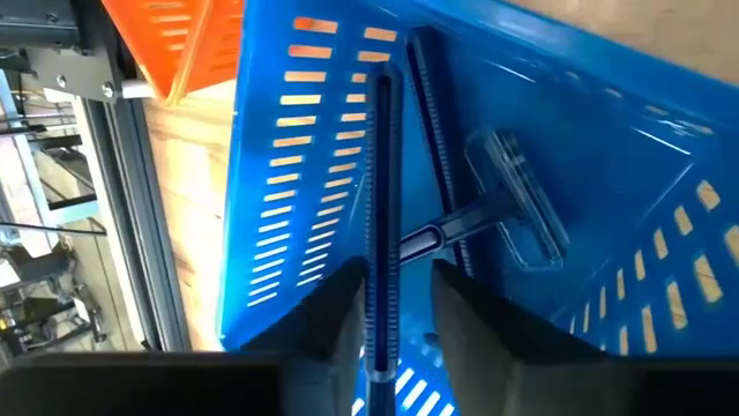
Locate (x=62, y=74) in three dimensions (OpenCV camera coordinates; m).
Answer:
(-0.212, -0.094, 0.254)

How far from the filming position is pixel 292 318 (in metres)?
0.07

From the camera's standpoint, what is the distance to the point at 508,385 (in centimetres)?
6.1

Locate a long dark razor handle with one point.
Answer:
(381, 173)

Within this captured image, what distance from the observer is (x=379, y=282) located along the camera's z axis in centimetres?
8.4

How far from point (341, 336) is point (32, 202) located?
128.8cm

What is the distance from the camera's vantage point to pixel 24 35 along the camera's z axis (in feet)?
0.73

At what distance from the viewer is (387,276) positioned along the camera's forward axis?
0.08 m

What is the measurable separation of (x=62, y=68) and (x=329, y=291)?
0.954 feet

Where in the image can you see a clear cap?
(522,210)

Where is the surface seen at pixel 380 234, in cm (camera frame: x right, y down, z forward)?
(0.2, 0.5, 8.2)

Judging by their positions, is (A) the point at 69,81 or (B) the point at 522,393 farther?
(A) the point at 69,81

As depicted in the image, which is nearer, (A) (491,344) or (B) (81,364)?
(B) (81,364)

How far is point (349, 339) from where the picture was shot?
6.0cm

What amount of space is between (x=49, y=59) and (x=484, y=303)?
0.33 metres

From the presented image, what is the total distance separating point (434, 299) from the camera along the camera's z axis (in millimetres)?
103

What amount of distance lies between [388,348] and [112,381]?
58 mm

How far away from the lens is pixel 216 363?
0.111ft

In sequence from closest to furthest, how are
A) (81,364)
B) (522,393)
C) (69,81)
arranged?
(81,364) < (522,393) < (69,81)
